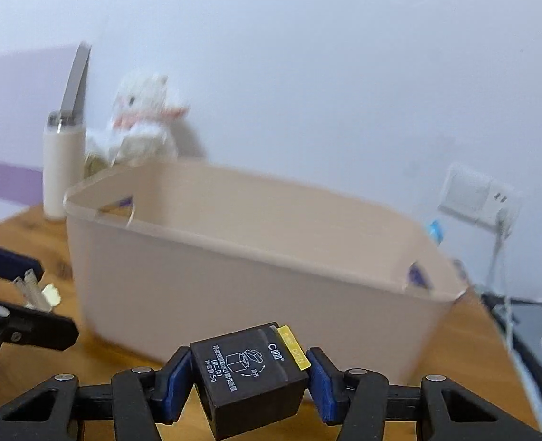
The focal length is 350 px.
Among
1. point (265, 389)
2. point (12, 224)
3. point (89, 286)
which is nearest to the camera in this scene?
point (265, 389)

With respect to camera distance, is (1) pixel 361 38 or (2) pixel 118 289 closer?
(2) pixel 118 289

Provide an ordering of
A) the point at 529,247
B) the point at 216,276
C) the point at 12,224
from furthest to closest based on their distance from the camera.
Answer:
the point at 529,247, the point at 12,224, the point at 216,276

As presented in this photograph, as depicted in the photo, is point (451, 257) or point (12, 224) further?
point (451, 257)

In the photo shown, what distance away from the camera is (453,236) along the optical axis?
658 millimetres

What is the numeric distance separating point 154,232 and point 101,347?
0.445ft

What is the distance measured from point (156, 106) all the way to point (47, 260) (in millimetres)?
348

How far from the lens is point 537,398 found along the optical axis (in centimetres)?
39.4

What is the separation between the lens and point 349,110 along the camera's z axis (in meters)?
0.630

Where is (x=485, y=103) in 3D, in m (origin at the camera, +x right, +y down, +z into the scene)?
(0.409, -0.239, 0.568)

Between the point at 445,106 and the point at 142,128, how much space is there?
551mm

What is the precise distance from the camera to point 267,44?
618mm

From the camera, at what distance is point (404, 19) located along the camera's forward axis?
554mm

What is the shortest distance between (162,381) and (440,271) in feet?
0.860

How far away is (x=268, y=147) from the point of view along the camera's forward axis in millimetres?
682

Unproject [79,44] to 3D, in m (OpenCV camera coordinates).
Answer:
(-0.410, -0.412, 0.639)

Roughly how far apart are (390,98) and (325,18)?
19.1cm

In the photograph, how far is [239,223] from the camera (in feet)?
1.336

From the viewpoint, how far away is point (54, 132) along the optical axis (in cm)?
41.5

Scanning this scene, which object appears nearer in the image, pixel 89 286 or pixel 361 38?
pixel 89 286

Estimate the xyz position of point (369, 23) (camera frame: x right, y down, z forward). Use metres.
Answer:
(0.183, -0.371, 0.571)

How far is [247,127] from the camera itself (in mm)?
677

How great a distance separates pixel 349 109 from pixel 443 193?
242mm
